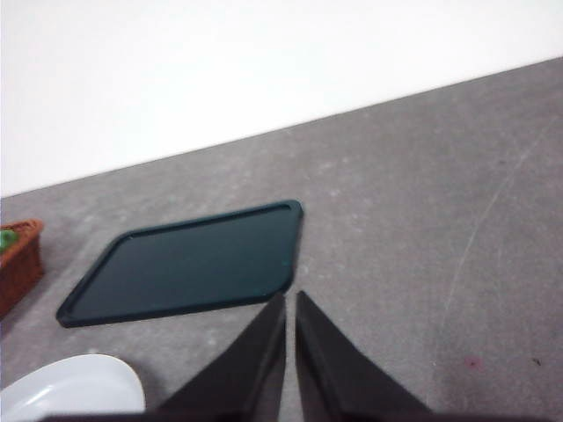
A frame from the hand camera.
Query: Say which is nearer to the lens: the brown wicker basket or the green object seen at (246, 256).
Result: The green object
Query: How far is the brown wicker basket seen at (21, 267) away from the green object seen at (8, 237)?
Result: Around 4.2 centimeters
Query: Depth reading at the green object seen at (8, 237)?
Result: Around 49.5 centimeters
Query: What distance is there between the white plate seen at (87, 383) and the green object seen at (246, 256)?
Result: Around 18.0 centimeters
